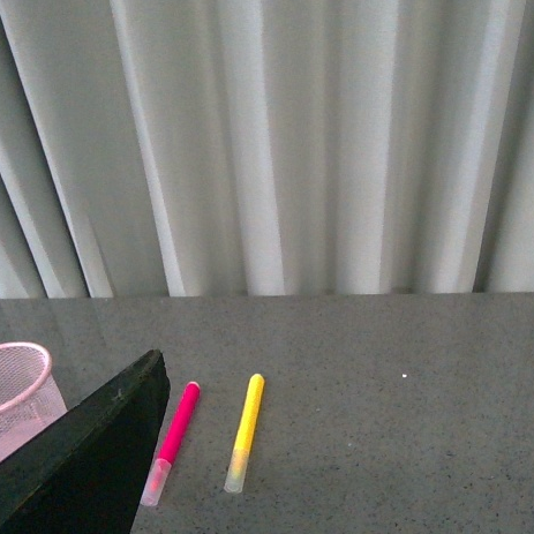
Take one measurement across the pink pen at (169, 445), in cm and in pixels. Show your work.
Physical size ≈ 13.1 cm
Opposite edges: (146, 506), (195, 381)
Apparent size = sqrt((195 - 146)^2 + (506 - 381)^2) = 134 px
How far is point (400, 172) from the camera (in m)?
0.570
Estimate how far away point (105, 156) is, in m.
0.595
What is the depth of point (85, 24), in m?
0.517
